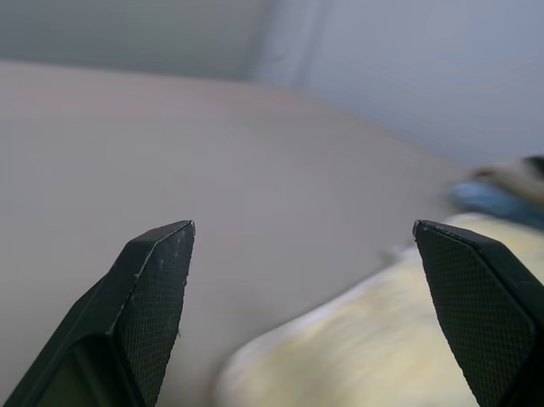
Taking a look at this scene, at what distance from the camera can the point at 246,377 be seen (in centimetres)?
15.7

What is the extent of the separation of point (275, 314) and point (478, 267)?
144mm

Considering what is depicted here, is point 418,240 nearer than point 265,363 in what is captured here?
Yes

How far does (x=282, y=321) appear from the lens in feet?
0.64

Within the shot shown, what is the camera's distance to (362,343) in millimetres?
185

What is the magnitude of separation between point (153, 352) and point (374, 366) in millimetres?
137

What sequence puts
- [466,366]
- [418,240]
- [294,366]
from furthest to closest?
[294,366]
[418,240]
[466,366]

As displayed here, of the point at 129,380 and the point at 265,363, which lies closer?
the point at 129,380

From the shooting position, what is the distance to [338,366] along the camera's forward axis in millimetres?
167

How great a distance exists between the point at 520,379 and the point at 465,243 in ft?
0.09

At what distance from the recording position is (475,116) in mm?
856

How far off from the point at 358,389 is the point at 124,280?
0.446ft

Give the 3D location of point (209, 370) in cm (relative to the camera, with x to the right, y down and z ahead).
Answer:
(-2.9, 7.7, 15.5)

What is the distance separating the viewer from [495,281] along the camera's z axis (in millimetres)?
66

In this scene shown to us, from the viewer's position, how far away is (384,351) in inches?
7.15

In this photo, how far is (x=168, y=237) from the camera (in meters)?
0.08

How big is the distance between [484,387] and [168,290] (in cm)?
7.1

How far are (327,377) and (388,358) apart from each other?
1.55 inches

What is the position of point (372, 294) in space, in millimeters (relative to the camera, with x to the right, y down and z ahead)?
(69, 63, 234)

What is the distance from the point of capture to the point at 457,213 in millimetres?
466

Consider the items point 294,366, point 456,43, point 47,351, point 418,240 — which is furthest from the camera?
point 456,43

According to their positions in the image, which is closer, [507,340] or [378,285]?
[507,340]

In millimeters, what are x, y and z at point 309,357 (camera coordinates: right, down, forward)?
(19, 77, 169)
